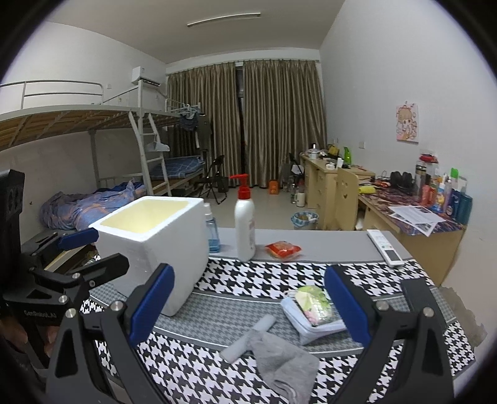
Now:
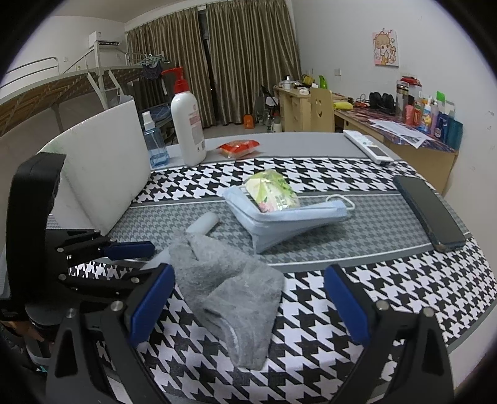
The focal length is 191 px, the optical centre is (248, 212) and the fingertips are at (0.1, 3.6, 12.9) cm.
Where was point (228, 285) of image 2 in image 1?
[288, 366]
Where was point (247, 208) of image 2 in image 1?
[301, 319]
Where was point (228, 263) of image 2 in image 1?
[287, 353]
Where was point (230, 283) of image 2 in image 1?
[288, 364]
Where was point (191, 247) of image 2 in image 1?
[263, 343]
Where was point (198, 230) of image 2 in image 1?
[263, 328]
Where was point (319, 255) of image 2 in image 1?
[340, 347]
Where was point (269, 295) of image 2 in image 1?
[312, 371]
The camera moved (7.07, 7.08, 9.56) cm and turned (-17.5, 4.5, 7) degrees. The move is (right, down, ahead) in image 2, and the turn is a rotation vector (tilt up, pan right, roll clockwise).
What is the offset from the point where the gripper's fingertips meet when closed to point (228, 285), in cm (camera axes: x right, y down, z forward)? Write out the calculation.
Match in image 1: (288, 366)
Lens distortion: too large to triangulate
Depth by eye ~ 14.2 cm
Right of the camera ~ -1.6 cm
Down from the camera ~ 5.8 cm
From the fingertips = (right, down, depth) - fingertips = (-1.6, 5.8, 14.2) - (0.1, 3.6, 12.9) = (-1.7, 2.2, 1.3) cm
Between the fingers? no
